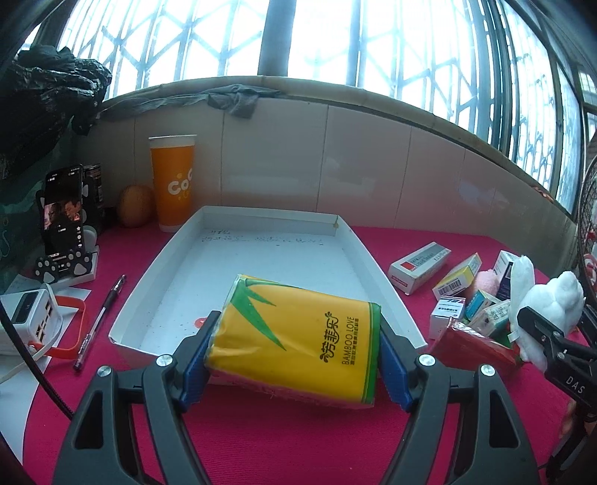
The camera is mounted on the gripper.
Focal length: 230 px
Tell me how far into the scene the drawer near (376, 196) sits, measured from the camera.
can't see any drawer
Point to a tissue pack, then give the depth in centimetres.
(294, 335), 9.0 centimeters
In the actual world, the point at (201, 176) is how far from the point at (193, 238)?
14.4 centimeters
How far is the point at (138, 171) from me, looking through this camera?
37.4 centimeters
